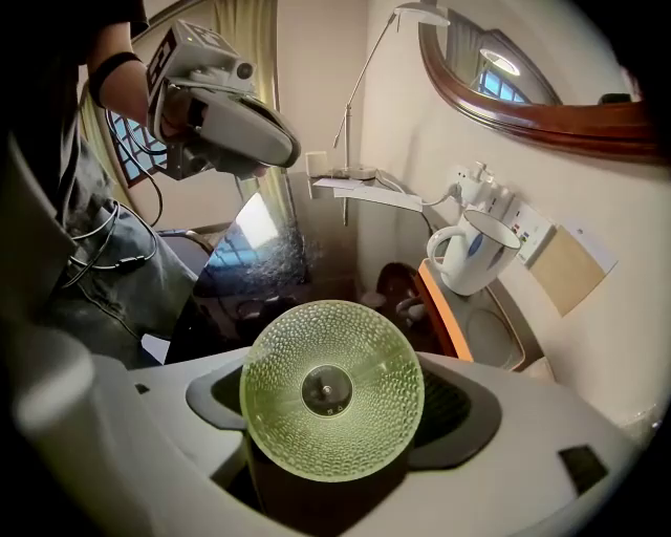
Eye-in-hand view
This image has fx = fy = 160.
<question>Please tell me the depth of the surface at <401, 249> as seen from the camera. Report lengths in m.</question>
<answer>0.278m</answer>
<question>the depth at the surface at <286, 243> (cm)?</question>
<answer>28.4cm</answer>
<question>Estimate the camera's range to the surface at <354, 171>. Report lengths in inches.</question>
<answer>22.0in</answer>
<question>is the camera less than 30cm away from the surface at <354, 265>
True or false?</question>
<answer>True</answer>
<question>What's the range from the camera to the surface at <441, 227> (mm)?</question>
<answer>347mm</answer>
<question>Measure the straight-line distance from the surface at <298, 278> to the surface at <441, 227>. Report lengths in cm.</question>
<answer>36.1cm</answer>
